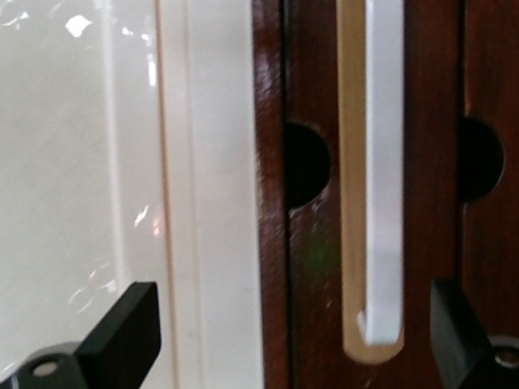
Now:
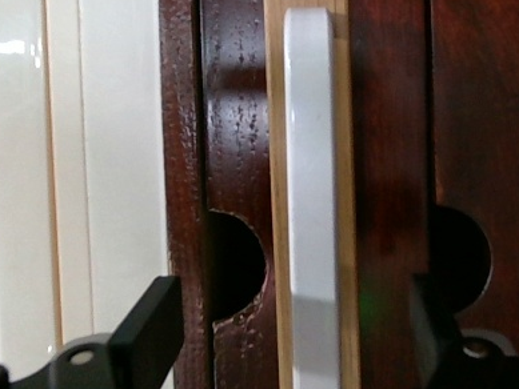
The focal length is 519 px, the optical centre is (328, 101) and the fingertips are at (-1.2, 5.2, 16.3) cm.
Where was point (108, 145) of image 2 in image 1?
[208, 69]
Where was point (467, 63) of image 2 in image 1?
[491, 7]
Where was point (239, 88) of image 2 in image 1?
[315, 25]
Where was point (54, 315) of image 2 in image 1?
[163, 203]
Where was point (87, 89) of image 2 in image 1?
[190, 23]
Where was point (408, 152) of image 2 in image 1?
[444, 76]
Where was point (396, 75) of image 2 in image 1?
[437, 16]
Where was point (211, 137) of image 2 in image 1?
[291, 64]
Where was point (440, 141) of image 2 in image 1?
[469, 68]
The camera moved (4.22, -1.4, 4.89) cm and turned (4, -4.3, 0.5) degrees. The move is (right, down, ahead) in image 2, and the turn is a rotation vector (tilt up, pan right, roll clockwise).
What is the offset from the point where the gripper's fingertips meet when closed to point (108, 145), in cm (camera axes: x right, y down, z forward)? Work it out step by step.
Same point in image 1: (208, 69)
Lens distortion: small
Corrected for the turn = (208, 69) rotated by (-4, 4.3, -0.5) degrees = (248, 106)
Shift in x = 248 - 108 = 140 px
Pixels from centre = 248 - 328 = -80 px
Depth = (focal length * move right - pixels from centre * move ahead) / shift = (519 * 4.22 - (-80) * 4.89) / 140 = (2190.18 - (-391.2)) / 140 = 2581.38 / 140 = 18.4 cm
Right of the camera = (x - centre x) * depth / focal length = (108 - 328) * 18.4 / 519 = -7.8 cm
Down from the camera = (y - centre y) * depth / focal length = (145 - 101) * 18.4 / 519 = 1.6 cm
From the fingertips = (right, down, depth) - fingertips = (-7.8, 1.6, 18.4) - (-1.2, 5.2, 16.3) = (-6.6, -3.6, 2.1) cm
If I closed now, would that point be between the fingertips? no
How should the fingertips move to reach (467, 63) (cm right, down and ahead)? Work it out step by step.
Same point in image 1: (491, 7)
Lens distortion: small
Corrected for the turn = (491, 7) rotated by (-4, 4.3, -0.5) degrees = (532, 40)
Shift in x = 532 - 467 = 65 px
Pixels from centre = 532 - 328 = 204 px
Depth = (focal length * move right - pixels from centre * move ahead) / shift = (519 * 4.22 - 204 * 4.89) / 65 = (2190.18 - 997.56) / 65 = 1192.62 / 65 = 18.3 cm
Right of the camera = (x - centre x) * depth / focal length = (467 - 328) * 18.3 / 519 = 4.9 cm
Down from the camera = (y - centre y) * depth / focal length = (63 - 101) * 18.3 / 519 = -1.3 cm
From the fingertips = (right, down, depth) - fingertips = (4.9, -1.3, 18.3) - (-1.2, 5.2, 16.3) = (6.1, -6.5, 2.0) cm
If I closed now, would that point be between the fingertips? no
